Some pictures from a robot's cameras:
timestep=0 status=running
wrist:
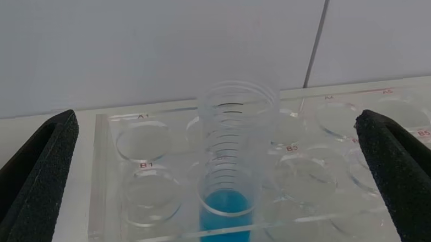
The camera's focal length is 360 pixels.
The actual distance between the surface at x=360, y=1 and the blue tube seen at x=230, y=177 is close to 191 mm.
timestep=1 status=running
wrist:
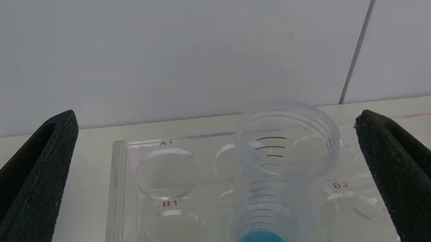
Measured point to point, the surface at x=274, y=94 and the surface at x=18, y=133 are 213 mm apart.
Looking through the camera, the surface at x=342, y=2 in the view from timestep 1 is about 249 mm away.
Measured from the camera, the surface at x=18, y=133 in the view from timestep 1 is 281 mm away.
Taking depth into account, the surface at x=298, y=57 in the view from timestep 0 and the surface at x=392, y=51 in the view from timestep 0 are 92 mm apart.
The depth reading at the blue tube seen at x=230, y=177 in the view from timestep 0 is 192 mm.
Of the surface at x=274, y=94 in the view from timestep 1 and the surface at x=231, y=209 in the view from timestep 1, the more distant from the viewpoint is the surface at x=274, y=94 in the view from timestep 1.
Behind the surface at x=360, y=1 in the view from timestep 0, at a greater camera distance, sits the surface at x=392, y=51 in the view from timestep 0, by 45 mm.
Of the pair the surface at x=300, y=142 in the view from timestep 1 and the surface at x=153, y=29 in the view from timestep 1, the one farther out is the surface at x=153, y=29 in the view from timestep 1.
